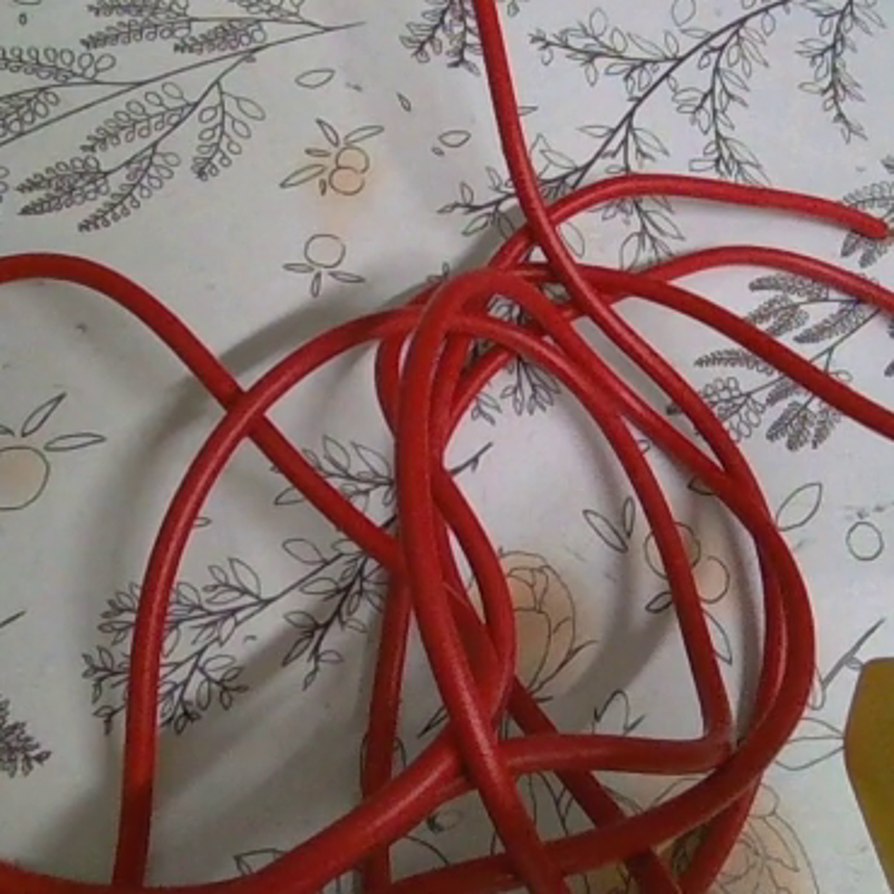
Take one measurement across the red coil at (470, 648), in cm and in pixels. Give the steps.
Actual size: about 11.0 cm
Opposite edges: (78, 259), (709, 886)
Apparent size = sqrt((709 - 78)^2 + (886 - 259)^2) = 890 px
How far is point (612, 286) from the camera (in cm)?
13.9
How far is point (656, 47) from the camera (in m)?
0.167
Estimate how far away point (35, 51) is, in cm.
13.6
